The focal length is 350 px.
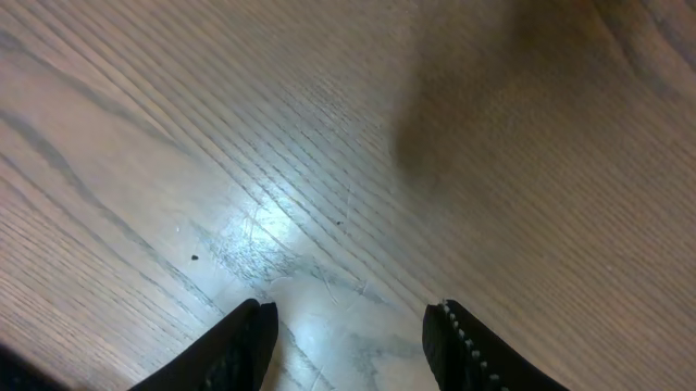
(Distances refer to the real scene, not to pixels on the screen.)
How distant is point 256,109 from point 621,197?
0.208m

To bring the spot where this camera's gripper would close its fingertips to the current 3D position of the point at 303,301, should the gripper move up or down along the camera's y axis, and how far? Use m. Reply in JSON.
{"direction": "down", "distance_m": 0.032}

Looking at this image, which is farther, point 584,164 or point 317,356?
point 317,356

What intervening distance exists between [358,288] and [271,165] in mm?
90

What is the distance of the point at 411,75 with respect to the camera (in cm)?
18.8

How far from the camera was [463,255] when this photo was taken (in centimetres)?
20.7

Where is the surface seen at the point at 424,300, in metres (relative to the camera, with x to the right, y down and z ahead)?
(0.045, 0.063, 0.214)

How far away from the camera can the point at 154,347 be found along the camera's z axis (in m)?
0.235

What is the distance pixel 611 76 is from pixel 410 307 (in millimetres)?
167

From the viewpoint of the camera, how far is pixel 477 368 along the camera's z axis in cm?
6.4

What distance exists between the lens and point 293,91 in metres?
0.194

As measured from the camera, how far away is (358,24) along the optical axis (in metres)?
0.185

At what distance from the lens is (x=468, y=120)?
191 mm

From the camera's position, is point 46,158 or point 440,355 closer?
point 440,355

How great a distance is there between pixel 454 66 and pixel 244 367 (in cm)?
17.0

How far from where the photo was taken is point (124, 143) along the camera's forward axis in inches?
8.16

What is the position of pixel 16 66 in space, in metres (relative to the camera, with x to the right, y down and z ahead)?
(-0.193, -0.075, 0.202)

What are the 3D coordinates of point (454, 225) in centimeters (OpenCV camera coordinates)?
(5.9, 1.7, 20.3)

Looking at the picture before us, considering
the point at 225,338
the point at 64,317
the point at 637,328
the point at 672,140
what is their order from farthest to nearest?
the point at 64,317
the point at 637,328
the point at 672,140
the point at 225,338

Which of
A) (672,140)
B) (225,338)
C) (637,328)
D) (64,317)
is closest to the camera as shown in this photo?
(225,338)

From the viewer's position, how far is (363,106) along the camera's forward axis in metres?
0.193

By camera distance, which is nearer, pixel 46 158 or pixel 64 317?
pixel 46 158

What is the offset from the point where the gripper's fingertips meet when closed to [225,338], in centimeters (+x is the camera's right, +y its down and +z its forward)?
(-2.4, -0.5, -2.5)

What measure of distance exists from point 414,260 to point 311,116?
0.336 feet

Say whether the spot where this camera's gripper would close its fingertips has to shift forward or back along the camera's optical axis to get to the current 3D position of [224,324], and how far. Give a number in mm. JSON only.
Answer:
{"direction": "back", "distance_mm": 17}

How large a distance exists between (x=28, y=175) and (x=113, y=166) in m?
0.057

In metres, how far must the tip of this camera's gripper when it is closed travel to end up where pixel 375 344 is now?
0.142
